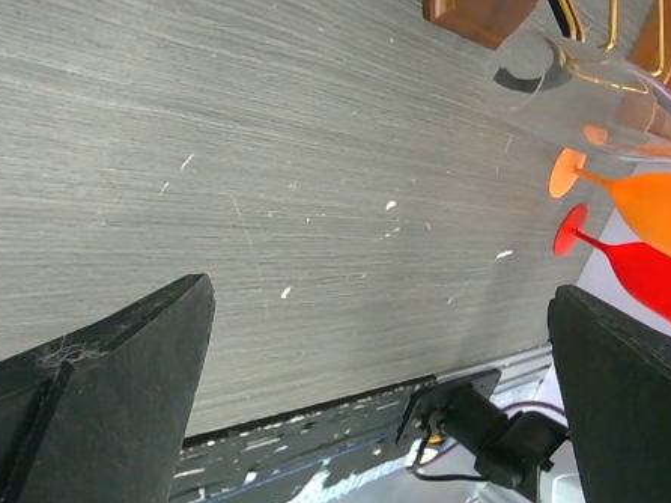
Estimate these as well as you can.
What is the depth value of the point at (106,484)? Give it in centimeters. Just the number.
10.0
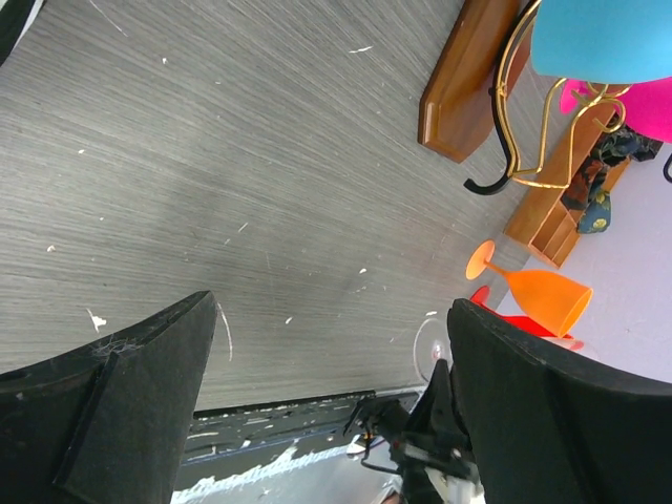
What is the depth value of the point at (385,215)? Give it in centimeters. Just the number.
46.2
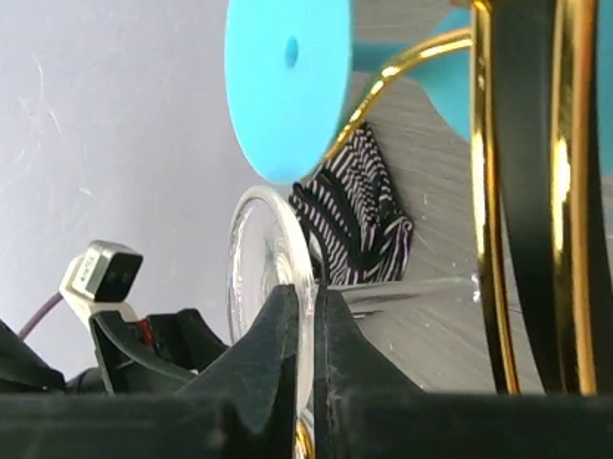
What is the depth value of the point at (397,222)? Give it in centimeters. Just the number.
55.6
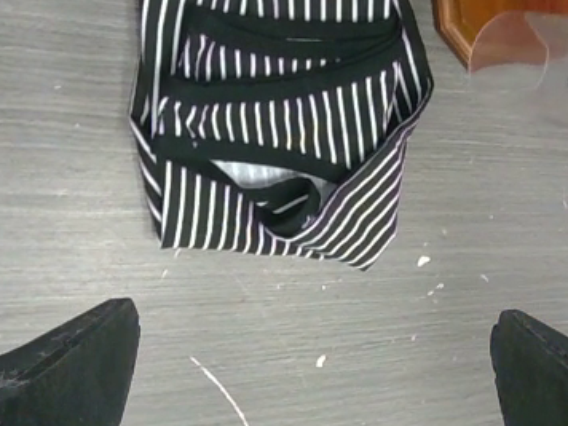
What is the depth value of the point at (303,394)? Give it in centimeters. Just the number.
45.1
